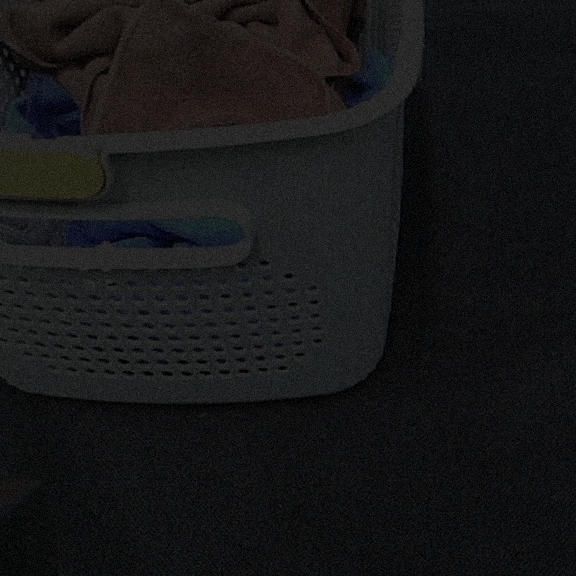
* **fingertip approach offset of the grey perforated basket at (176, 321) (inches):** 10
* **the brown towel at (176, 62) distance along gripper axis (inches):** 15
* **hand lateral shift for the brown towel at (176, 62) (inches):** 4 to the left
